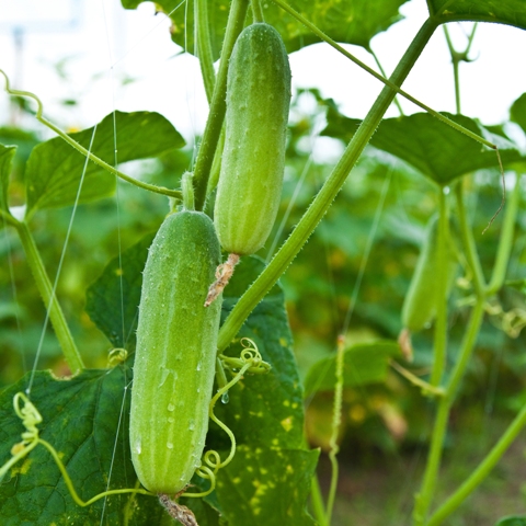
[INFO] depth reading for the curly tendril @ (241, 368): 49 cm.
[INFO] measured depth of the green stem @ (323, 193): 47 cm.
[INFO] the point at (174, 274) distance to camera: 44 cm.
